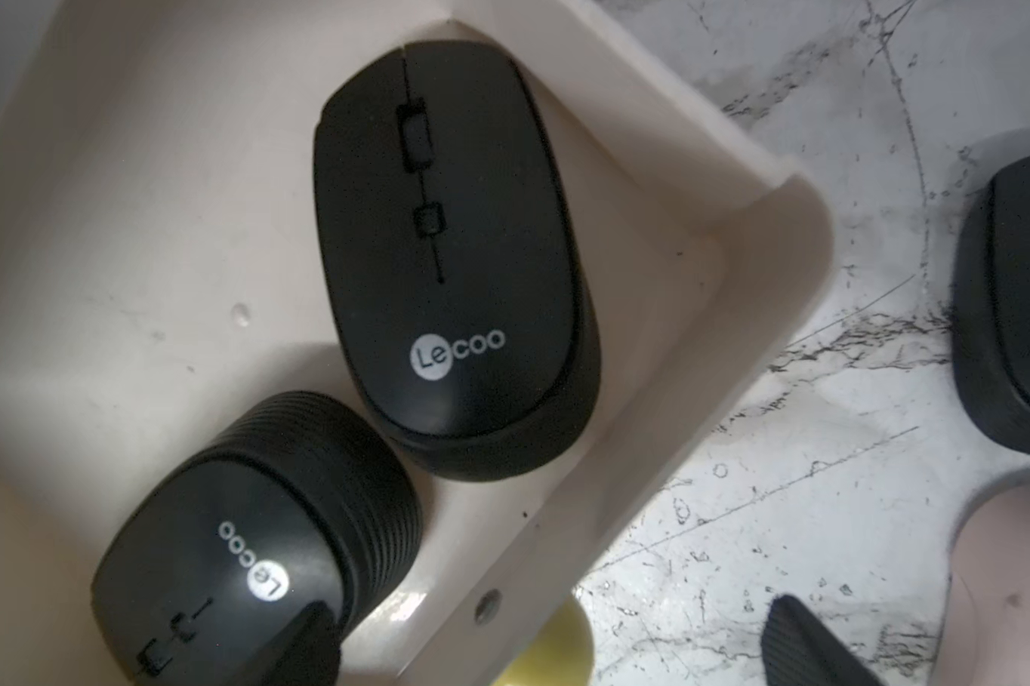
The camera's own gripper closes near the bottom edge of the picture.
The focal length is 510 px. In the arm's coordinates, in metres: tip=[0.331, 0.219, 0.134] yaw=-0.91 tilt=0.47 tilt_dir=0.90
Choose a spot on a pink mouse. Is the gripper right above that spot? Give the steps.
Pink mouse: at (1027, 616)
Spot straight below the gripper: (580, 479)
Error right in the picture ≈ 0.149 m
Error up in the picture ≈ -0.031 m
Picture right, in the arm's axes = (cos(yaw), sin(yaw)) = (cos(-0.91), sin(-0.91)) = (0.614, -0.790)
Picture up, in the arm's axes = (-sin(yaw), cos(yaw)) = (0.790, 0.614)
Move = error right × picture right + error up × picture up = 0.149 × (0.614, -0.790) + (-0.031) × (0.790, 0.614) = (0.067, -0.137) m
New position = tip + move = (0.331, 0.219) + (0.067, -0.137) = (0.398, 0.082) m
Distance to move = √(0.067² + (-0.137)²) = 0.153 m
Lined up (within 0.02 m)? 0.153 ≥ 0.02, so no
